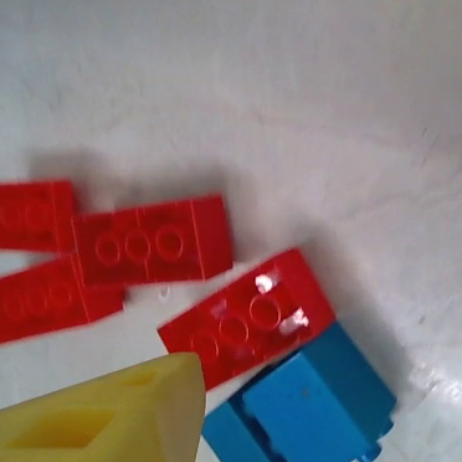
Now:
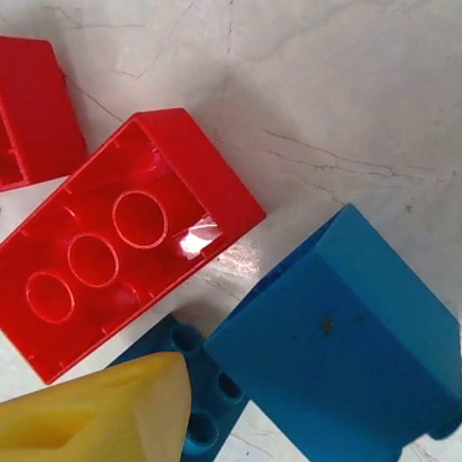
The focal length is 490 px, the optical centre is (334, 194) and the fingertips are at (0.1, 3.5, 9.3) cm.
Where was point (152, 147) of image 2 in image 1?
[278, 273]
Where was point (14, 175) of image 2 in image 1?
[197, 275]
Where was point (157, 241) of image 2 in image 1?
[273, 326]
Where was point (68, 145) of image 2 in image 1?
[226, 259]
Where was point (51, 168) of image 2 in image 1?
[215, 271]
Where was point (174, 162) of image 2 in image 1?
[288, 282]
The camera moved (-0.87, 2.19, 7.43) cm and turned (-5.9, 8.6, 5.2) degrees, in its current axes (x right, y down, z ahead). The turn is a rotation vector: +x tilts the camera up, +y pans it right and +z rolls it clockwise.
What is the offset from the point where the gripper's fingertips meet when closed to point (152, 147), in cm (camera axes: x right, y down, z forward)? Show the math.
Same point in image 1: (278, 273)
Lens distortion: small
Corrected for the turn = (278, 273) rotated by (5.9, -8.6, -5.2) degrees = (208, 232)
Parallax in y = 232 - 147 = 85 px
Pixels from centre = 232 - 194 = 38 px
Depth = (focal length * move down - pixels from centre * move ahead) / parallax = (490 * 2.19 - 38 * 7.43) / 85 = (1073.1 - 282.34) / 85 = 790.76 / 85 = 9.3 cm
Right of the camera = (x - centre x) * depth / focal length = (152 - 334) * 9.3 / 490 = -3.5 cm
Down from the camera = (y - centre y) * depth / focal length = (147 - 194) * 9.3 / 490 = -0.9 cm
From the fingertips = (right, down, depth) - fingertips = (-3.5, -0.9, 9.3) - (0.1, 3.5, 9.3) = (-3.6, -4.4, 0.0) cm
If I closed now, would that point be between the fingertips? no
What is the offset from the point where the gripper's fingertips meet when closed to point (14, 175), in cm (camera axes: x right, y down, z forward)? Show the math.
Same point in image 1: (197, 275)
Lens distortion: small
Corrected for the turn = (197, 275) rotated by (5.9, -8.6, -5.2) degrees = (122, 243)
Parallax in x = 122 - 14 = 108 px
Pixels from centre = 122 - 334 = -212 px
Depth = (focal length * move right - pixels from centre * move ahead) / parallax = (490 * (-0.87) - (-212) * 7.43) / 108 = (-426.3 - (-1575.16)) / 108 = 1148.86 / 108 = 10.6 cm
Right of the camera = (x - centre x) * depth / focal length = (14 - 334) * 10.6 / 490 = -6.9 cm
Down from the camera = (y - centre y) * depth / focal length = (175 - 194) * 10.6 / 490 = -0.4 cm
From the fingertips = (right, down, depth) - fingertips = (-6.9, -0.4, 10.6) - (0.1, 3.5, 9.3) = (-7.0, -3.9, 1.3) cm
If I closed now, would that point be between the fingertips? no
